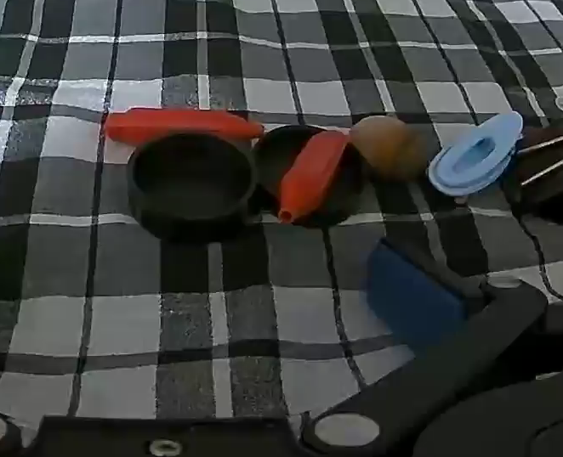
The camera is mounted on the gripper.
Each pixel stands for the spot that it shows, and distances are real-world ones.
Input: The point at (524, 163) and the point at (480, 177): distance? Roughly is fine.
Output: About 23 millimeters.
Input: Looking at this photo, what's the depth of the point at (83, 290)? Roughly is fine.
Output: About 147 millimeters.
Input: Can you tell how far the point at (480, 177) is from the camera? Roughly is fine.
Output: About 182 millimeters.
